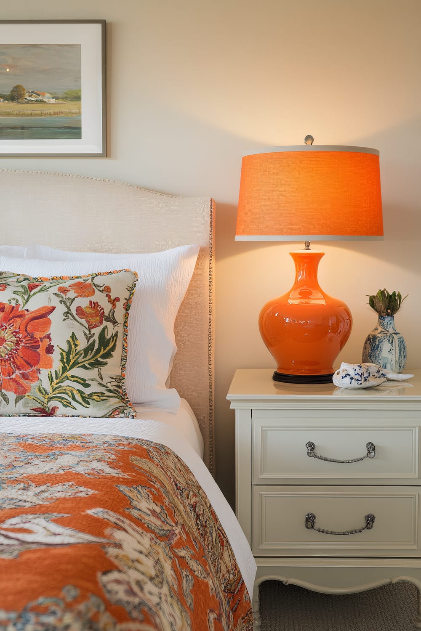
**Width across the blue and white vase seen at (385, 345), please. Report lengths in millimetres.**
130 millimetres, roughly.

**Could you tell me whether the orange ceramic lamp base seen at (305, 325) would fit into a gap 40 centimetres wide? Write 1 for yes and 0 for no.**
1

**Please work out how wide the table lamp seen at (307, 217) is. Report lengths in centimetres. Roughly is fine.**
That'd be about 42 centimetres.

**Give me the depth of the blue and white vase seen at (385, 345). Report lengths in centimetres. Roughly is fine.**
Looks like 266 centimetres.

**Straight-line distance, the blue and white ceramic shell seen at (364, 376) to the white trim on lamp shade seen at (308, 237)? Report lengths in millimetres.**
Around 427 millimetres, point to point.

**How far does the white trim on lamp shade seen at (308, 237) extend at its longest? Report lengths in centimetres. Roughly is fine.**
around 42 centimetres

